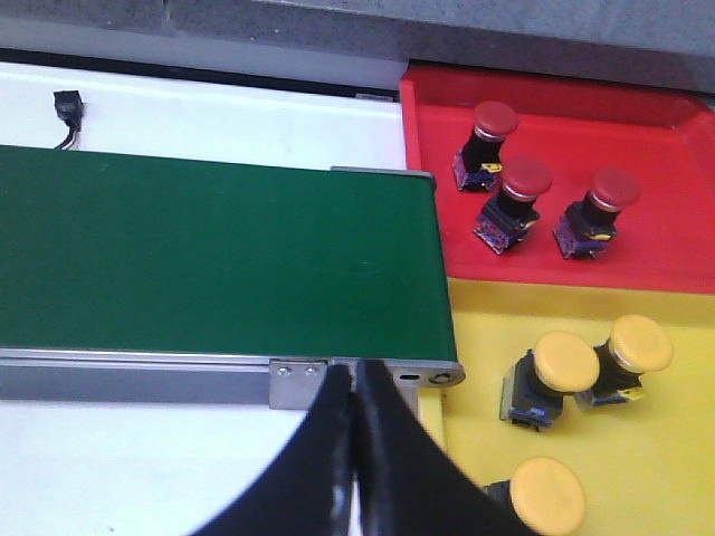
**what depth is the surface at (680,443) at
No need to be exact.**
15 inches

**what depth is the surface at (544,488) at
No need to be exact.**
11 inches

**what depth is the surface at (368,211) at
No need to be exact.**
15 inches

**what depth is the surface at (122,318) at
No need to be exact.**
12 inches

